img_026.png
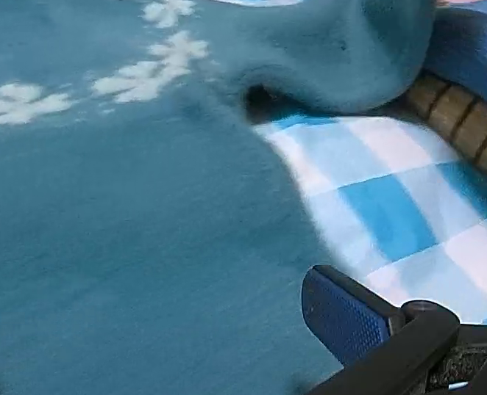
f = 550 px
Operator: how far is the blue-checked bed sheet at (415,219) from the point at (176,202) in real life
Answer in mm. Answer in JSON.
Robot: {"estimate_mm": 156}
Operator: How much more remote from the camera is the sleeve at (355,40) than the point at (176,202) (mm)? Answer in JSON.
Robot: {"estimate_mm": 155}
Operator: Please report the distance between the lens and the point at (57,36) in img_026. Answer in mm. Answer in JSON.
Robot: {"estimate_mm": 346}
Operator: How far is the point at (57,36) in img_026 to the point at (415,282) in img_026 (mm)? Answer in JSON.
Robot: {"estimate_mm": 275}
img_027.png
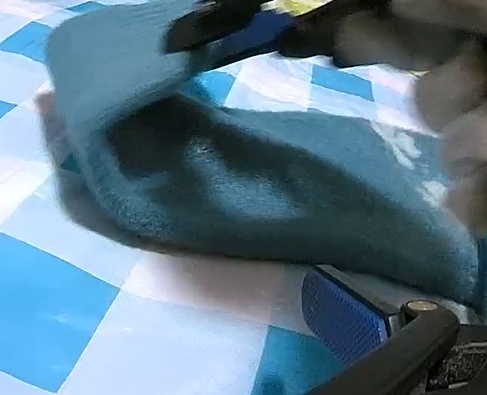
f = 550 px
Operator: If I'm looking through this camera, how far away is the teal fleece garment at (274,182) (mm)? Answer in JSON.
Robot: {"estimate_mm": 250}
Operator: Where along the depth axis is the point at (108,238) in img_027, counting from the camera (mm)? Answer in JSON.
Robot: {"estimate_mm": 216}
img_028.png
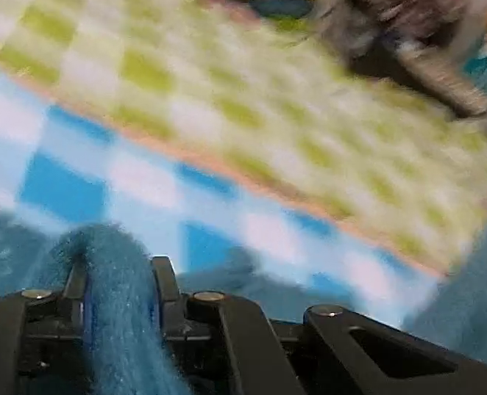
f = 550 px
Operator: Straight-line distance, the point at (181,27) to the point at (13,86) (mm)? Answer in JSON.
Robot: {"estimate_mm": 408}
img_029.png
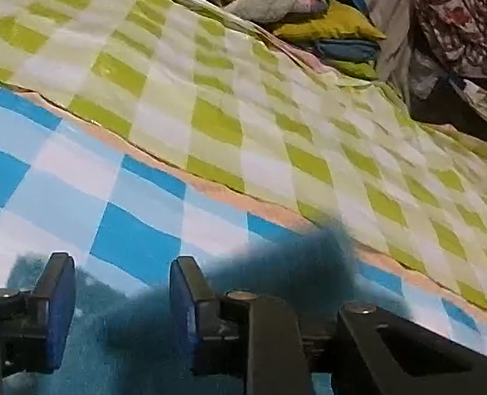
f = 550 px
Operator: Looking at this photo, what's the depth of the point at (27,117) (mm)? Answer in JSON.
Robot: {"estimate_mm": 379}
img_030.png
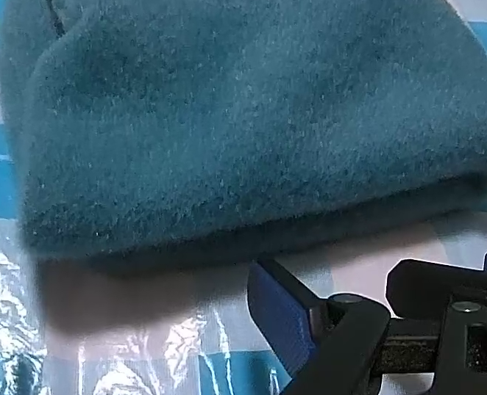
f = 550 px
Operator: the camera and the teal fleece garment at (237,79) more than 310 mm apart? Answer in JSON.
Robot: {"estimate": false}
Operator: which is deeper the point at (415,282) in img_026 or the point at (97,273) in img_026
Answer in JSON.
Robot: {"estimate": "point at (415,282) in img_026"}
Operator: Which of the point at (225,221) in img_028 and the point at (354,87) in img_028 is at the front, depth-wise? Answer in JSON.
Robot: {"estimate": "point at (225,221) in img_028"}
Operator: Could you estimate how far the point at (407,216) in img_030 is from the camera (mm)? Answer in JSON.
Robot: {"estimate_mm": 230}
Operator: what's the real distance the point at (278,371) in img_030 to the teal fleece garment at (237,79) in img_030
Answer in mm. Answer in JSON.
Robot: {"estimate_mm": 107}
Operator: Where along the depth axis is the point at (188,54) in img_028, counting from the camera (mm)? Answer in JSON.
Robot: {"estimate_mm": 660}
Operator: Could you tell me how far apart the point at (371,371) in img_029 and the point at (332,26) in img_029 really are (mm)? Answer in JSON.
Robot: {"estimate_mm": 1654}
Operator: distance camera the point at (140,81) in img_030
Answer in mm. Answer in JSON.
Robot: {"estimate_mm": 195}
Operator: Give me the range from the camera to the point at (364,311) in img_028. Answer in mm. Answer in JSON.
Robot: {"estimate_mm": 426}
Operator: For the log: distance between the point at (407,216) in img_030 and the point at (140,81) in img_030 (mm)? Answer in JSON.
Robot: {"estimate_mm": 124}
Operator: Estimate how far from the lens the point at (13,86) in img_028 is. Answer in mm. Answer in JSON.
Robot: {"estimate_mm": 381}
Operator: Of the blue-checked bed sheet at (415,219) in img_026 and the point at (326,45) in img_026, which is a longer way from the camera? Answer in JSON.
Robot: {"estimate": "point at (326,45) in img_026"}
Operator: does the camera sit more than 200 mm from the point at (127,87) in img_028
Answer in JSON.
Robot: {"estimate": true}
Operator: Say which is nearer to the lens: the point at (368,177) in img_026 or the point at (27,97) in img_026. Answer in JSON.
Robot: {"estimate": "point at (27,97) in img_026"}
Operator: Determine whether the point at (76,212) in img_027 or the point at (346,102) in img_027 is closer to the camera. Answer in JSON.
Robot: {"estimate": "point at (76,212) in img_027"}
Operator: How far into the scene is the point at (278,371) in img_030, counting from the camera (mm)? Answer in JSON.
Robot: {"estimate_mm": 190}
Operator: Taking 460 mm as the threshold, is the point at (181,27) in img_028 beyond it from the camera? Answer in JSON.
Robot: {"estimate": true}
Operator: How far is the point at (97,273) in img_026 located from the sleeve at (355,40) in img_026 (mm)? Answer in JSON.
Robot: {"estimate_mm": 290}
